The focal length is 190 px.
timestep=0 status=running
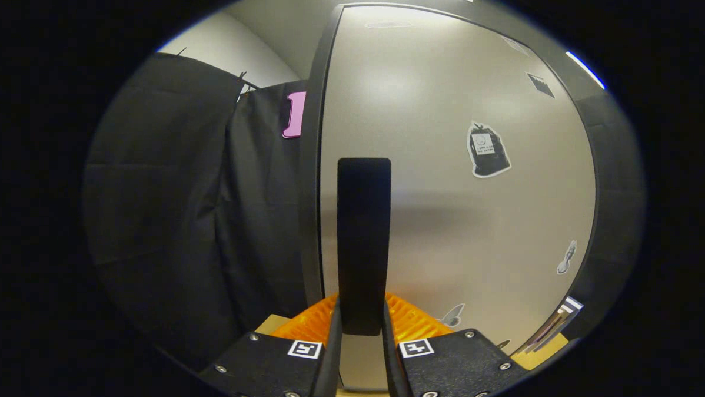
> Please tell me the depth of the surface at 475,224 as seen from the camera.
Approximately 13.5 centimeters.
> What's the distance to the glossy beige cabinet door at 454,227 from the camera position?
Approximately 13.8 centimeters.
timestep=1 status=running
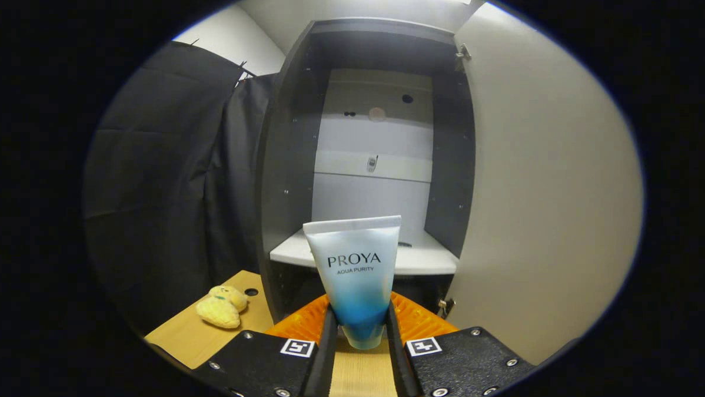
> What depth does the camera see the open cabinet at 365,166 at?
Approximately 53.4 centimeters.
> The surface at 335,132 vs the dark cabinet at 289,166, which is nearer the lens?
The dark cabinet at 289,166.
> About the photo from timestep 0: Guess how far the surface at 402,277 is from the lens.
Approximately 14.3 centimeters.
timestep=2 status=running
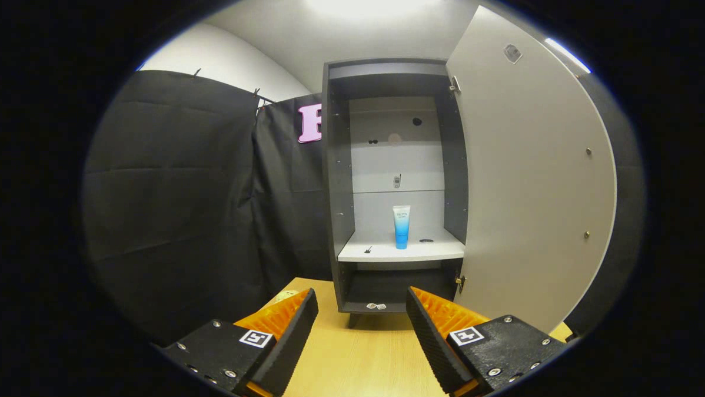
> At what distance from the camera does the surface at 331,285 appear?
Approximately 83.3 centimeters.
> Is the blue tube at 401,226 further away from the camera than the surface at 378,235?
No.
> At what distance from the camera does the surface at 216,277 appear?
Approximately 70.5 centimeters.
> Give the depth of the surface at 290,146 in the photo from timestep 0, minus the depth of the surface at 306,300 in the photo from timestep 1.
55.5 centimeters.
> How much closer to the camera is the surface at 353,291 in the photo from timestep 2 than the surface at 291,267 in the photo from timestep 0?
28.3 centimeters.
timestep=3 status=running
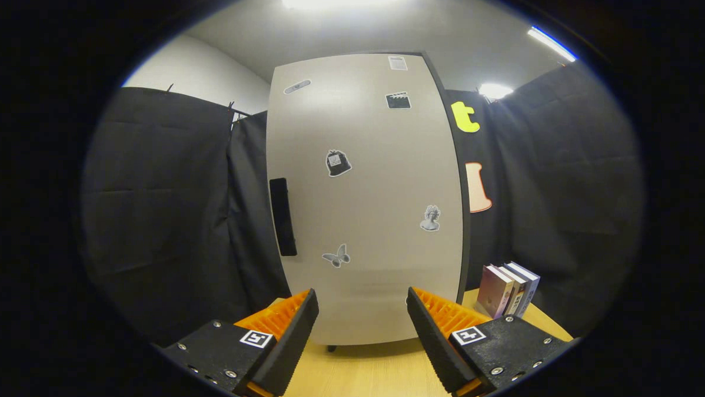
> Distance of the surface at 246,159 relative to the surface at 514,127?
Approximately 162.2 centimeters.
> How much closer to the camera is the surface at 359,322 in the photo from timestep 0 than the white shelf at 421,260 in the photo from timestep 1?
19.8 centimeters.
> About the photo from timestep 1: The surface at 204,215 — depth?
Approximately 73.7 centimeters.
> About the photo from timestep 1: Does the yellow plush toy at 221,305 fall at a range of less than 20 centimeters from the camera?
No.
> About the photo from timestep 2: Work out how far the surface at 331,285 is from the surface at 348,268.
Approximately 36.2 centimeters.
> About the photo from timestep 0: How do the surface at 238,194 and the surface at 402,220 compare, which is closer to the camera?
The surface at 402,220.
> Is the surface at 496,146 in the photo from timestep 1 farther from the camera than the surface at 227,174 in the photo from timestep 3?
No.
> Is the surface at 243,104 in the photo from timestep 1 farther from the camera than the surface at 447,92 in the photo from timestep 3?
No.
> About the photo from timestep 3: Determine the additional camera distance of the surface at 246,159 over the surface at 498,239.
Approximately 16.1 centimeters.
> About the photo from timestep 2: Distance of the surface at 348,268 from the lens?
Approximately 56.4 centimeters.
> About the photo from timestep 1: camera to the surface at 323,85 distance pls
Approximately 48.7 centimeters.
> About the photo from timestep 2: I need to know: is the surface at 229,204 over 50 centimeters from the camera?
Yes.
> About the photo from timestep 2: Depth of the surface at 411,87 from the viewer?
Approximately 55.1 centimeters.
